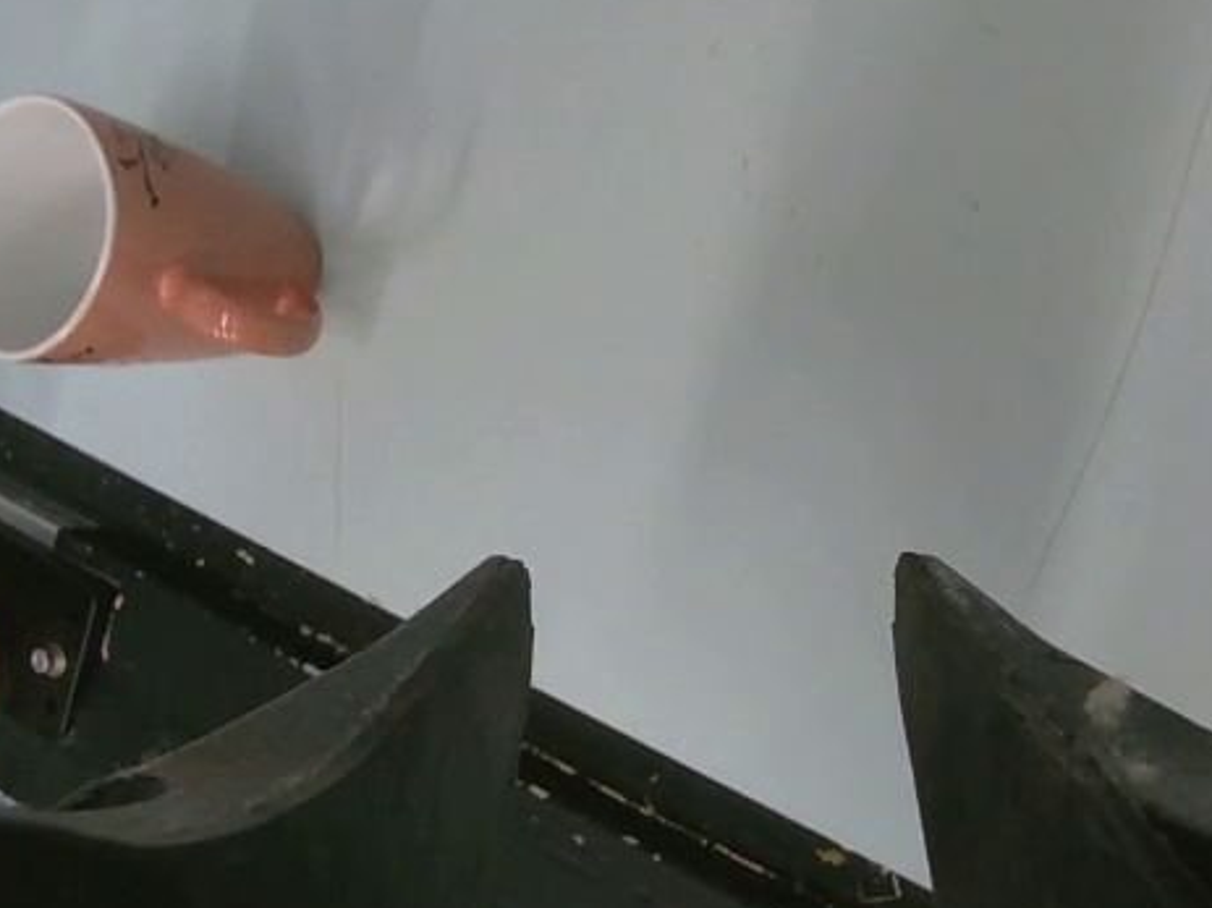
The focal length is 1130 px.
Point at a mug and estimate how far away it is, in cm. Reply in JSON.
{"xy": [116, 257], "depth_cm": 32.7}
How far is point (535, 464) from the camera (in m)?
0.385
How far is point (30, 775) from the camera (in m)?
0.473
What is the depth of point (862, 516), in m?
0.340
